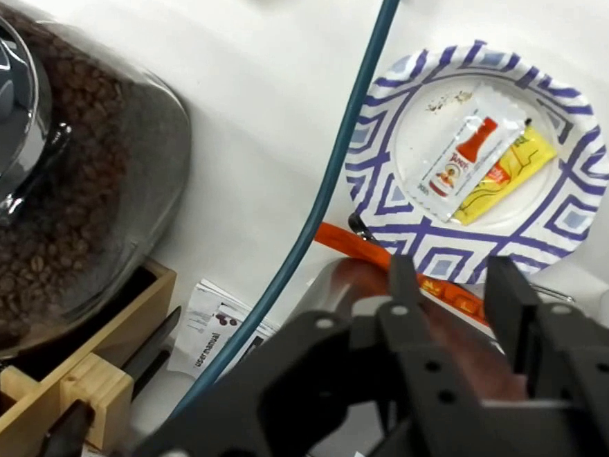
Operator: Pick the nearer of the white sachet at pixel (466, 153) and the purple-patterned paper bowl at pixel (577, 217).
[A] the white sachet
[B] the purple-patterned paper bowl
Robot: [B]
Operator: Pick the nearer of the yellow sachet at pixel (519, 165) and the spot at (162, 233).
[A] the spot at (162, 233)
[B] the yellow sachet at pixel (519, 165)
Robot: [B]
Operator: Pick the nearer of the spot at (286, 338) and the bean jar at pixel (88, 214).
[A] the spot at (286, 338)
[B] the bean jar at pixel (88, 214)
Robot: [A]
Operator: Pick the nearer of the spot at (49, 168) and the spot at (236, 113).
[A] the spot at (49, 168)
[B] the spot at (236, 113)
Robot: [A]
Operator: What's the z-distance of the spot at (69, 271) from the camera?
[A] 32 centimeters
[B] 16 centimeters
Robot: [A]
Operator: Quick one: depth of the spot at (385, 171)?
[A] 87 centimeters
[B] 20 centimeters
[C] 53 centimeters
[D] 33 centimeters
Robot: [D]
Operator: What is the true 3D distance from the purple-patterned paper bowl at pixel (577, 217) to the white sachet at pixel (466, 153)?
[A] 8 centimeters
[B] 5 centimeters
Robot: [A]
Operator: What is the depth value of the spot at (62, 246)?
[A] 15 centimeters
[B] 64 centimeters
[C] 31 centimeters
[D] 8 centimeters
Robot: [C]
